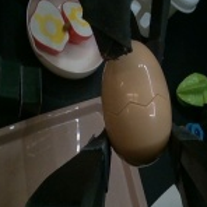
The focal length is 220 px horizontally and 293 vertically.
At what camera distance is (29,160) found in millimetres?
256

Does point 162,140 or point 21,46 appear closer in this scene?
point 162,140

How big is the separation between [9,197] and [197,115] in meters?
0.318

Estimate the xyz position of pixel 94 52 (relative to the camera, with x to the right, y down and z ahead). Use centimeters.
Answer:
(-1.3, -5.6, 32.8)

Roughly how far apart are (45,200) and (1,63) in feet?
0.658

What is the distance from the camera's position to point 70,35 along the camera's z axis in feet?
0.982

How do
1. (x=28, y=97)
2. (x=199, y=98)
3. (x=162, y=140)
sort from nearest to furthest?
(x=162, y=140), (x=28, y=97), (x=199, y=98)

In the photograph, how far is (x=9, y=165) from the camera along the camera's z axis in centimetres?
24.6

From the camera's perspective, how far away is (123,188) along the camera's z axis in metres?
0.292

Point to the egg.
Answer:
(134,104)

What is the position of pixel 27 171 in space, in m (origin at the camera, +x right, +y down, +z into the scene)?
(-0.083, 0.056, 0.251)

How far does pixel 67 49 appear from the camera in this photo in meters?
0.311

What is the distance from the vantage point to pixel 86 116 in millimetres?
303

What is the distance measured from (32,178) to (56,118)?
60mm

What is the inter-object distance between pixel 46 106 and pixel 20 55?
2.43 inches

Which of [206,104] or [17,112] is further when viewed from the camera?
[206,104]

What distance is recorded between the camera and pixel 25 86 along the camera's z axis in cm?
24.8

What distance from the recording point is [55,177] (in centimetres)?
9.2
